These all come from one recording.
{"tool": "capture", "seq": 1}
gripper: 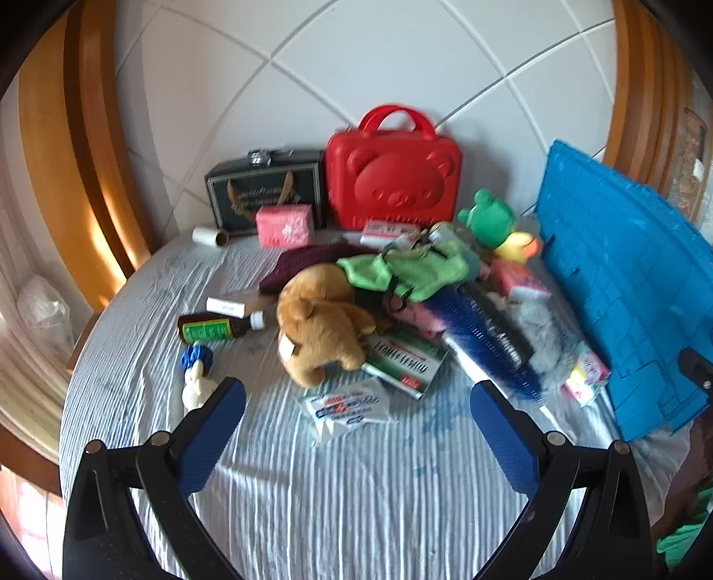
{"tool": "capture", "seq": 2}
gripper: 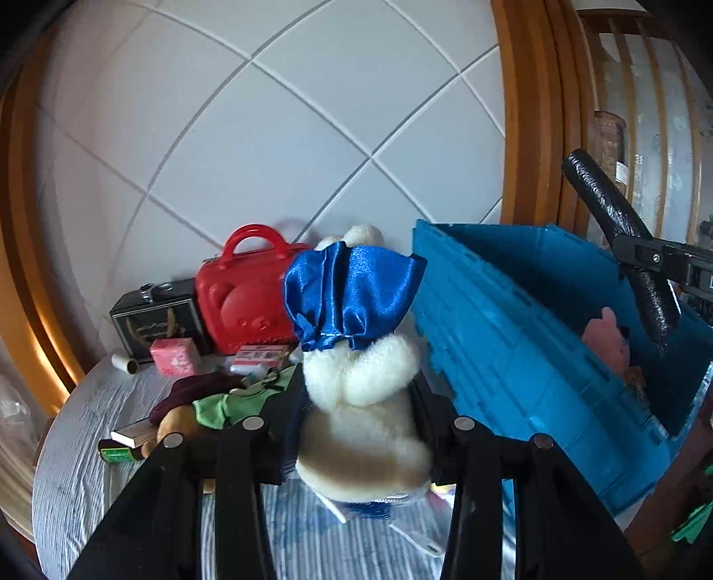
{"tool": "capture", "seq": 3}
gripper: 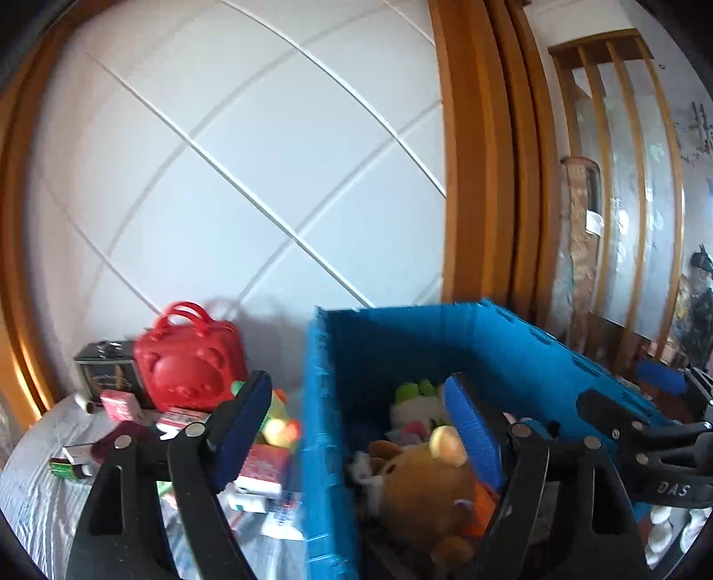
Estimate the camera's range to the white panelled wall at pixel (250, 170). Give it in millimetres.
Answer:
Estimated at 605 mm.
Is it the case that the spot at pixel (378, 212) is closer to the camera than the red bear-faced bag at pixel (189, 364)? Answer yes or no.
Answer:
no
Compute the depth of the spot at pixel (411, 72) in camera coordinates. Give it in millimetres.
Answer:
Looks like 572 mm.
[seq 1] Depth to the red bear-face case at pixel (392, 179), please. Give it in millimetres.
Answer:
509 mm, roughly.
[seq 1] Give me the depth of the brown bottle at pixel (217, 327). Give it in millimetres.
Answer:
Close to 386 mm.
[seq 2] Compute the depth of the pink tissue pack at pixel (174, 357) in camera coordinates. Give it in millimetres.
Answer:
It's about 530 mm away.
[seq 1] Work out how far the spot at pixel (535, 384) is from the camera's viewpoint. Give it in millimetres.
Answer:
About 309 mm.
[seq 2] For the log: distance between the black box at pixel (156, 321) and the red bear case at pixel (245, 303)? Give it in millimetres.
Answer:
Around 275 mm, point to point.
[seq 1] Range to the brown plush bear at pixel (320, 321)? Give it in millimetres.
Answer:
294 mm, roughly.
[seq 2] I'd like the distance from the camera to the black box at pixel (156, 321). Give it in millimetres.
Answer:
Close to 565 mm.
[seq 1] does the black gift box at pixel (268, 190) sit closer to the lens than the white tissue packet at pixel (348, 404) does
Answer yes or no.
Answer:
no
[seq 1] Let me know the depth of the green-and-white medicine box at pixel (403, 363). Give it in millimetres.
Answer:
The green-and-white medicine box at pixel (403, 363) sits about 357 mm away.
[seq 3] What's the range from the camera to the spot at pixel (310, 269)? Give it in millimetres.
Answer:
About 702 mm.
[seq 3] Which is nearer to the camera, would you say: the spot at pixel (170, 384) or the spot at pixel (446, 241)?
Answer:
The spot at pixel (170, 384).
